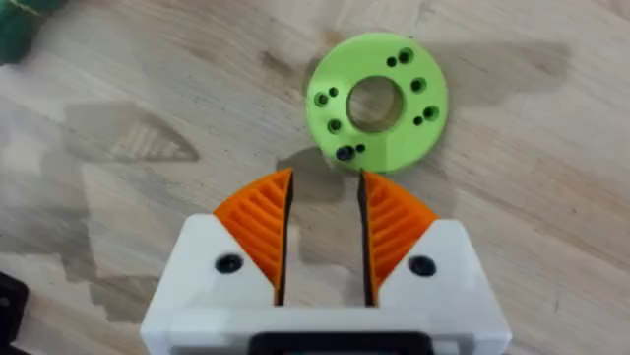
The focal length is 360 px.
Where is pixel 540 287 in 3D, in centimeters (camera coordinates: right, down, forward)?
(16.6, 8.6, 27.0)

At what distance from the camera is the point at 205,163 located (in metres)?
0.267

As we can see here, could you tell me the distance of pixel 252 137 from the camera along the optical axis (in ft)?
0.853

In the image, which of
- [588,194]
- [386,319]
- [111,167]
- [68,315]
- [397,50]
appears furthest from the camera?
[68,315]

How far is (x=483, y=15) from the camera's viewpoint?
231mm

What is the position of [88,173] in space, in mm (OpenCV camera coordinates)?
(-178, 1, 277)

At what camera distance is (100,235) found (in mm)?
289

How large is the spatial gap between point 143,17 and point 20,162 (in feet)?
0.500

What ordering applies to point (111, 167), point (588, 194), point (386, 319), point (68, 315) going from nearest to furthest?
point (386, 319) < point (588, 194) < point (111, 167) < point (68, 315)

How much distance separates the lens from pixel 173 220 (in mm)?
280

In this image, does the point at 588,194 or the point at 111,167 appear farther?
the point at 111,167

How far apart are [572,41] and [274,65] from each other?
0.194 meters

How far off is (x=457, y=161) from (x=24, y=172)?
1.080 feet

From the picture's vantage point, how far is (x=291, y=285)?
286mm

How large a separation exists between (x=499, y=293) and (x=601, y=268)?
0.074 metres

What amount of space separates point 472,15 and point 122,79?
244 mm

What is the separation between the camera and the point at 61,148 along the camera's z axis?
27.4 centimetres

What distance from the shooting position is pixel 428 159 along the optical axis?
25.4cm

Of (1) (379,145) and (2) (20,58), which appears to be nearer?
(1) (379,145)

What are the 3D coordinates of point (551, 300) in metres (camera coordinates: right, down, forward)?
(0.176, 0.097, 0.272)

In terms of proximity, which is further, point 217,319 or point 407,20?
point 407,20

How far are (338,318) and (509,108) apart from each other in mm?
207

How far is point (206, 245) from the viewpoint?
12.4 cm
